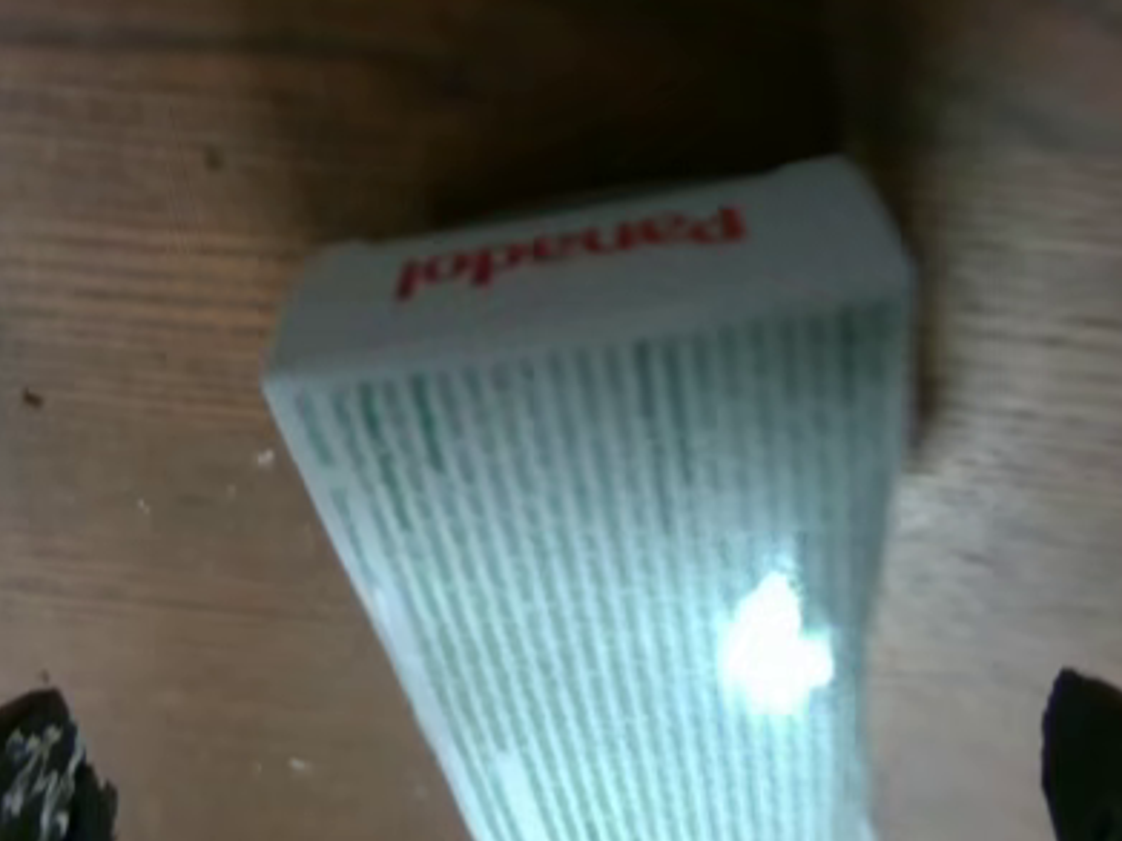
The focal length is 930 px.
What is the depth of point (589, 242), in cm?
7.8
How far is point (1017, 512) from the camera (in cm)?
11.4
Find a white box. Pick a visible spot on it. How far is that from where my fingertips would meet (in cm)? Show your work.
Where the fingertips would meet: pixel (523, 743), depth: about 9.5 cm
White box: pixel (586, 388), depth: about 7.2 cm
Ahead = object depth - fingertip depth = 7.2 - 9.5 = -2.3 cm
Right of the fingertips: about 0.5 cm
Down from the fingertips: about -3.6 cm
Distance = sqrt(ahead^2 + right^2 + down^2) = sqrt((-2.3)^2 + 0.5^2 + (-3.6)^2) = 4.3 cm
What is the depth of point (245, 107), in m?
0.090
